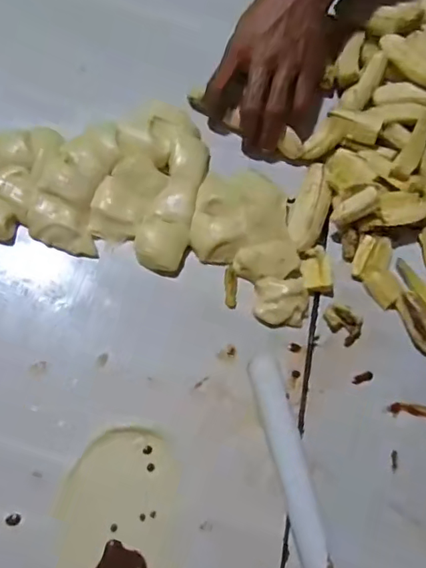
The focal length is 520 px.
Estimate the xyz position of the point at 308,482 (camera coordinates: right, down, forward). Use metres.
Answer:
(0.073, 0.155, 0.420)

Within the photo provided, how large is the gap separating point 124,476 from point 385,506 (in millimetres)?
204

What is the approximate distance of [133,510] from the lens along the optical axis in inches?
15.71

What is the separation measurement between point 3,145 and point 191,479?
332 millimetres

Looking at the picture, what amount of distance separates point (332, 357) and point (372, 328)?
44 millimetres

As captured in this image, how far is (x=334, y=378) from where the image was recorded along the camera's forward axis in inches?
17.83

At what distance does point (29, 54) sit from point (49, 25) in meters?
0.05

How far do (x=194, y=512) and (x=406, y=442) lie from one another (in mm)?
181

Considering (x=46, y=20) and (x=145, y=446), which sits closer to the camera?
(x=145, y=446)

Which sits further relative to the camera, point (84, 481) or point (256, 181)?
point (256, 181)

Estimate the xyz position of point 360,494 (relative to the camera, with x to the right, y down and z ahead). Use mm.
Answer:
(114, 165, 424)

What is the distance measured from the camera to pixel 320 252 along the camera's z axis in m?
0.47

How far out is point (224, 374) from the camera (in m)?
0.44

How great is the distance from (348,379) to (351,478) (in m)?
0.08

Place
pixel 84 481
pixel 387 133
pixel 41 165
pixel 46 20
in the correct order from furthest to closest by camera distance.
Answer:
pixel 46 20 → pixel 387 133 → pixel 41 165 → pixel 84 481

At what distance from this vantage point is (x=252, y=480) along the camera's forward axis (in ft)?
1.38

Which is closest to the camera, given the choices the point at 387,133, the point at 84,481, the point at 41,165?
the point at 84,481

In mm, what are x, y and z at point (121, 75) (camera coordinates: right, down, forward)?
(-127, -286, 699)

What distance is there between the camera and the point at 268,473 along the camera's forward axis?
1.382 feet

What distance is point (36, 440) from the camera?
1.333 feet

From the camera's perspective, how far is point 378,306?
47.1cm

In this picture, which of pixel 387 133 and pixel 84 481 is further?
pixel 387 133

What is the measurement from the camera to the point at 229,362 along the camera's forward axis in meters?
0.44
